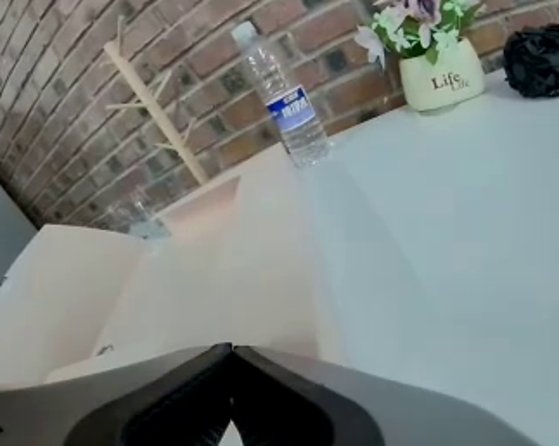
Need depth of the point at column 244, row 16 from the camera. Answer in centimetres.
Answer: 36.3
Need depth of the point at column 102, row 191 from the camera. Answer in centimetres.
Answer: 59.9
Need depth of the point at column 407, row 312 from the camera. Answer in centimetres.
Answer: 16.4
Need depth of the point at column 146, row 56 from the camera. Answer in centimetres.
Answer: 40.1
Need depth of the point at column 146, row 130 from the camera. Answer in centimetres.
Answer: 49.4
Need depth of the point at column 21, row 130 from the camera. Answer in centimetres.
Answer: 49.2
